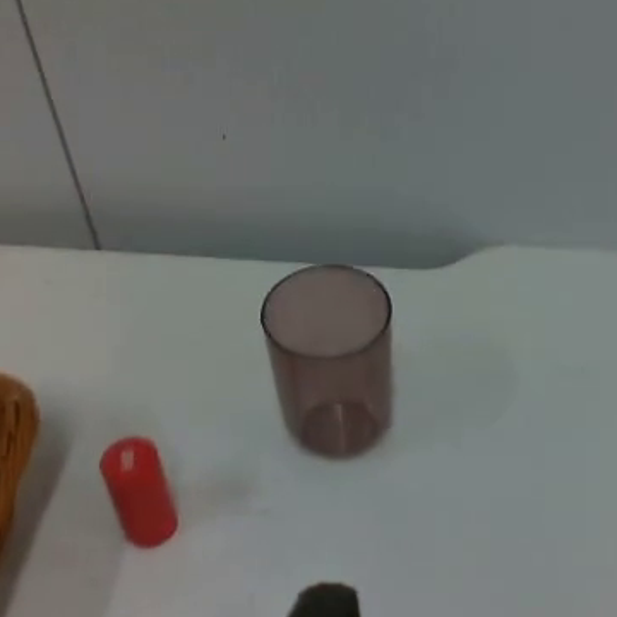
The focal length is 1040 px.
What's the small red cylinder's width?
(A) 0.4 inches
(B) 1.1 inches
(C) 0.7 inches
B
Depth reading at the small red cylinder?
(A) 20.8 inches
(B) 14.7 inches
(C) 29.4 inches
A
